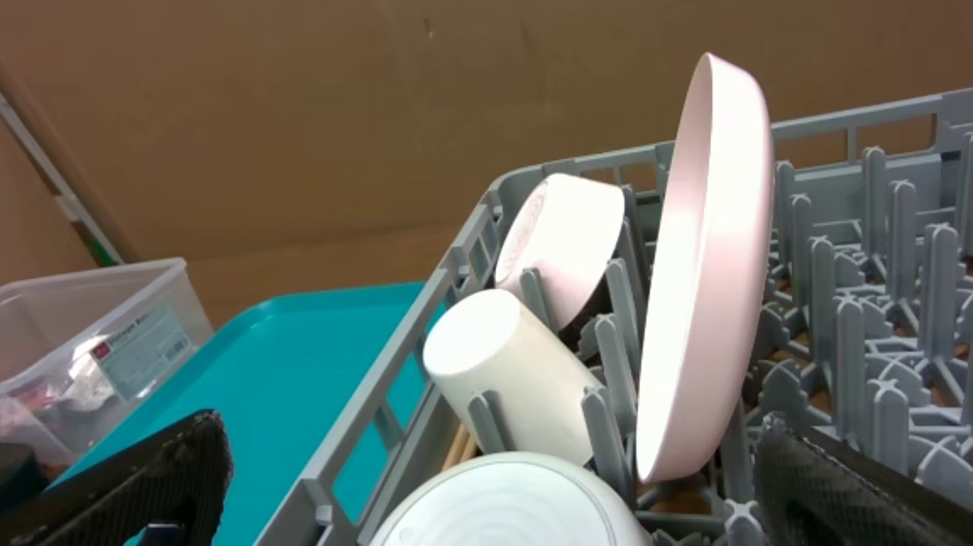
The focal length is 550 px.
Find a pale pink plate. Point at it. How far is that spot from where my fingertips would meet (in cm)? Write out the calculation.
Where the fingertips would meet: at (488, 440), depth ≈ 9.5 cm
Pale pink plate: at (718, 202), depth ≈ 16.5 cm
Ahead = object depth − fingertip depth = 16.5 − 9.5 = 7.0 cm
Right of the fingertips ≈ 6.9 cm
Down from the fingertips ≈ -4.6 cm
Straight-line distance = √(ahead² + right² + down²) = √(7.0² + 6.9² + (-4.6)²) = 10.9 cm
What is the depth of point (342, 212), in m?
0.757
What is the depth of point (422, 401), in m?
0.301
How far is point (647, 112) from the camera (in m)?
0.568
